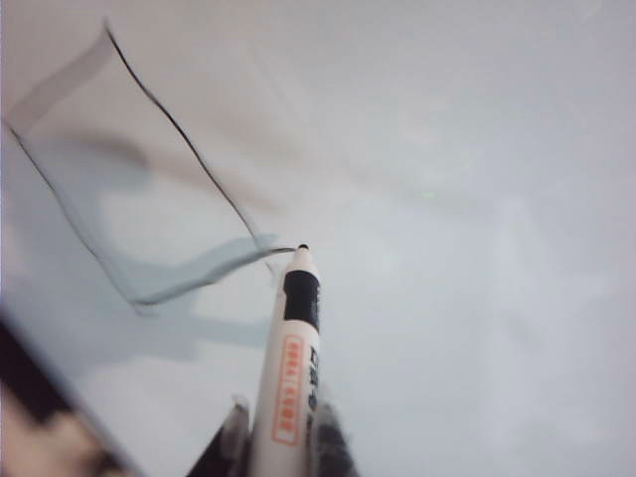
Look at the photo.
distance camera the point at (5, 376)
I need it in metres.
0.357 m
Is the camera more than 0.16 m away from the point at (73, 163)? Return a boolean.
true
I need the actual distance from the point at (73, 163) to the point at (60, 394), not the on-screen one. I need it in metres.
0.225 m
